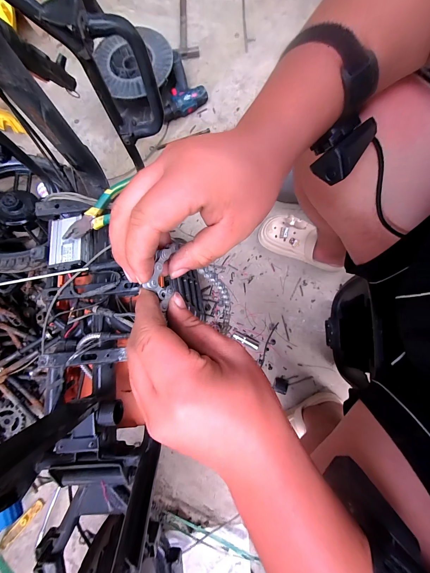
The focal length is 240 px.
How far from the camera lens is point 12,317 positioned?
684 mm

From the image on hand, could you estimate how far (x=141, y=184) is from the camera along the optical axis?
0.141 meters

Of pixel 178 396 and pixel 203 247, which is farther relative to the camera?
pixel 203 247

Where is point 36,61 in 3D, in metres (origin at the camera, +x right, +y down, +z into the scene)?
(-0.325, -0.411, 0.433)

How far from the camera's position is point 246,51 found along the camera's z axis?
926 millimetres

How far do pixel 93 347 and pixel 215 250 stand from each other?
357 millimetres

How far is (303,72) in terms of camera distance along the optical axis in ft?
0.565

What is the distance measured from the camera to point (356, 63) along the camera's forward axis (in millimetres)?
177

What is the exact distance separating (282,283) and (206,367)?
2.067ft

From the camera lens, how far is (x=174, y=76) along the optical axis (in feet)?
2.695

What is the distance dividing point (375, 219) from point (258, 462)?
0.310 metres

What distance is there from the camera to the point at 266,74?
2.894 feet

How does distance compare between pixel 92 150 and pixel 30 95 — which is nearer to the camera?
pixel 30 95

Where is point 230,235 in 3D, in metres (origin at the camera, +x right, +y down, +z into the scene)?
(0.011, -0.035, 0.164)

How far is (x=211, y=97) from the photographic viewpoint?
86.2cm

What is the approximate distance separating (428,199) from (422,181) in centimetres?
2.4

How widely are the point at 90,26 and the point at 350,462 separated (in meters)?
0.521

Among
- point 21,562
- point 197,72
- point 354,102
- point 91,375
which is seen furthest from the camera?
point 197,72

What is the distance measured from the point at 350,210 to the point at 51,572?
722 mm

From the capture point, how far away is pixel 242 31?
0.943 metres

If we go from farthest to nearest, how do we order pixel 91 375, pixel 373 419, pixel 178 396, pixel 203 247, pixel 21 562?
1. pixel 21 562
2. pixel 91 375
3. pixel 373 419
4. pixel 203 247
5. pixel 178 396

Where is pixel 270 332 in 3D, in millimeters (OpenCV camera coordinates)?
(162, 135, 698)

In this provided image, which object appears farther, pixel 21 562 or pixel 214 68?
pixel 214 68
